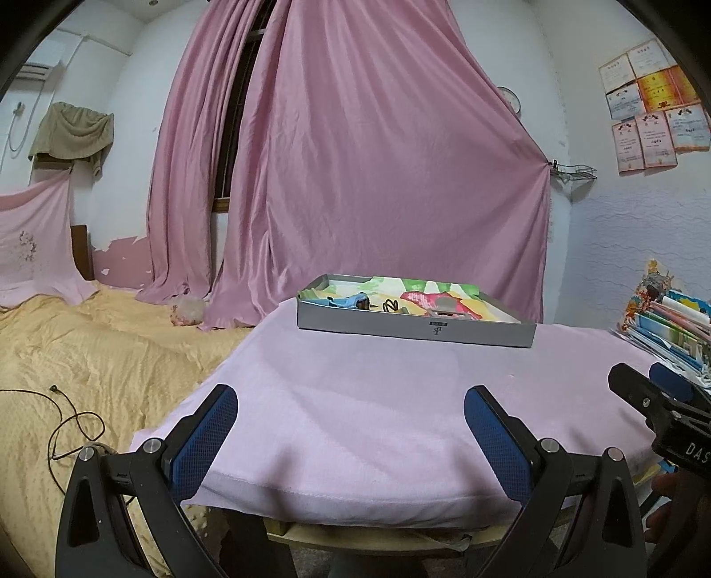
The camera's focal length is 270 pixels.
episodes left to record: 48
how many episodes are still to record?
48 episodes
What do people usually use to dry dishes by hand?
A tea towel
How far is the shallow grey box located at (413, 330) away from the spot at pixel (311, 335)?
around 5.0 inches
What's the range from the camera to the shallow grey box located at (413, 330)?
around 13.3 inches
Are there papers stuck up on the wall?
Yes, several certificate-like sheets are on the wall at the right.
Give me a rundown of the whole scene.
A table draped in pale pinkish-purple cloth holds a shallow grey box with colourful things inside and a pile of books or papers at the right. Large pink curtains hang behind it, and a bed with a yellow cover is on the left. Certificate-like sheets hang on the right-hand wall, and black gripper fingers with blue pads are in the foreground.
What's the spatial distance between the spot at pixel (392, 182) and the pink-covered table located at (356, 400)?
around 43.7 inches
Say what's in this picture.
A bedroom seen past a black gripper, with a shallow grey box of colourful items on a cloth-covered table and a bed to the left.
